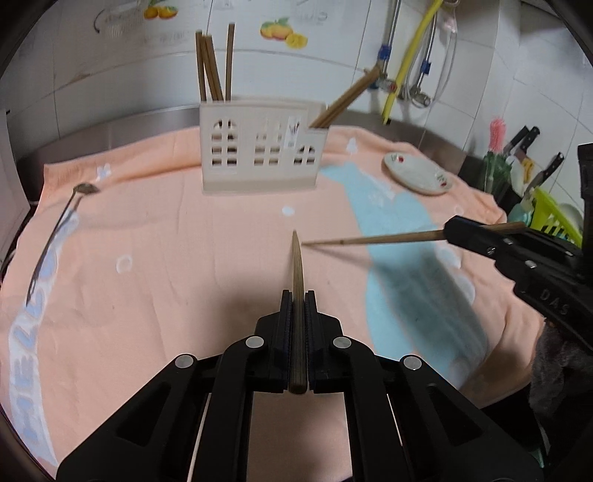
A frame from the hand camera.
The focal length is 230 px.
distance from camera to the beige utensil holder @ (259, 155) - 30.8 centimeters
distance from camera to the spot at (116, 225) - 23.9 centimeters
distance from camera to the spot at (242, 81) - 35.2 centimeters
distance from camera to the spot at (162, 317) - 17.7 centimeters
